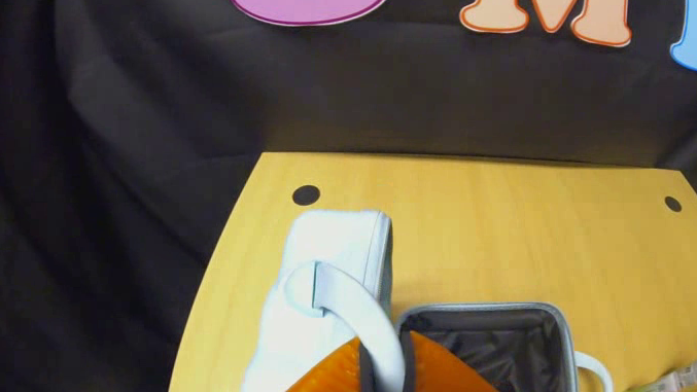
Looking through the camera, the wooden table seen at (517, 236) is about forty-three centimetres away.
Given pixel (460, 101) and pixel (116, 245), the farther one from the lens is pixel (116, 245).
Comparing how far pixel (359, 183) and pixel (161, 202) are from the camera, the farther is pixel (161, 202).
